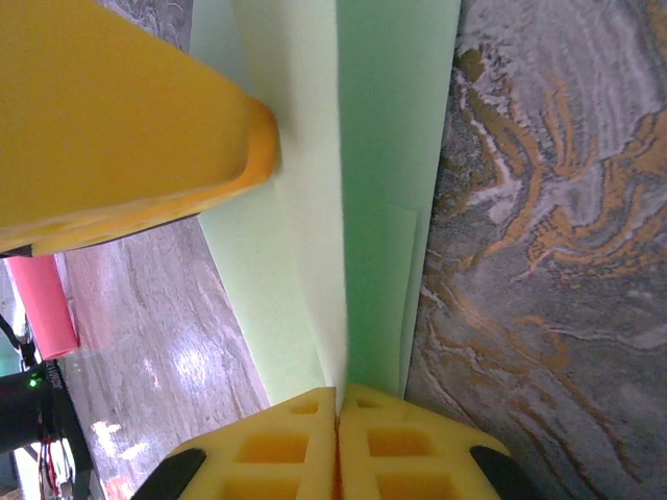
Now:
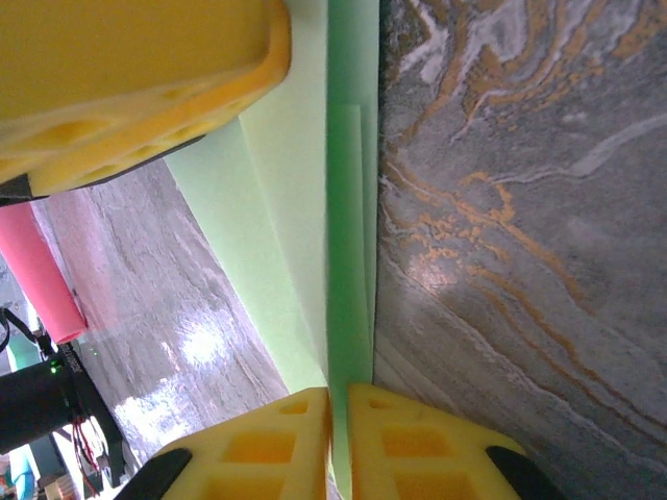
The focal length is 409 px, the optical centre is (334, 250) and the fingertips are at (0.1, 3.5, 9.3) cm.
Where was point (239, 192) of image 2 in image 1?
[271, 262]
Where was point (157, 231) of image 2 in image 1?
[179, 276]
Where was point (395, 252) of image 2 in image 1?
[435, 366]
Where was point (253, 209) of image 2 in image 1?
[283, 278]
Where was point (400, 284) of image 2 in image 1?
[436, 398]
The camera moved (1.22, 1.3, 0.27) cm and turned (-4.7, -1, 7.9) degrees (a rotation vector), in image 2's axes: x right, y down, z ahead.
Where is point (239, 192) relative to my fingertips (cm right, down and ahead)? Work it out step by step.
In image 1: (271, 262)
Lens distortion: small
Without the rotation = (271, 262) rotated by (4.7, 1, -7.9) degrees = (278, 237)
Parallax in y = 237 − 192 = 45 px
Pixels from centre = 237 − 250 = -13 px
Depth = (focal length × move down − pixels from centre × move ahead) / parallax = (409 × 1.3 − (-13) × 0.27) / 45 = (531.7 − (-3.51)) / 45 = 535.21 / 45 = 11.9 cm
Right of the camera = (x − centre x) × depth / focal length = (239 − 334) × 11.9 / 409 = -2.8 cm
Down from the camera = (y − centre y) × depth / focal length = (192 − 250) × 11.9 / 409 = -1.7 cm
Offset = (right, down, depth) − fingertips = (-2.8, -1.7, 11.9) − (0.1, 3.5, 9.3) = (-2.9, -5.2, 2.6) cm
Would closing now pinch that exact spot? no
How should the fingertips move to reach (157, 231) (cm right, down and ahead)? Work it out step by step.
In image 1: (179, 276)
Lens distortion: small
Without the rotation = (179, 276) rotated by (4.7, 1, -7.9) degrees = (190, 263)
Parallax in x = 190 − 157 = 33 px
Pixels from centre = 190 − 334 = -144 px
Depth = (focal length × move right − pixels from centre × move ahead) / parallax = (409 × 1.22 − (-144) × 0.27) / 33 = (498.98 − (-38.88)) / 33 = 537.86 / 33 = 16.3 cm
Right of the camera = (x − centre x) × depth / focal length = (157 − 334) × 16.3 / 409 = -7.1 cm
Down from the camera = (y − centre y) × depth / focal length = (231 − 250) × 16.3 / 409 = -0.8 cm
Offset = (right, down, depth) − fingertips = (-7.1, -0.8, 16.3) − (0.1, 3.5, 9.3) = (-7.2, -4.3, 7.0) cm
Would closing now pinch that exact spot? no
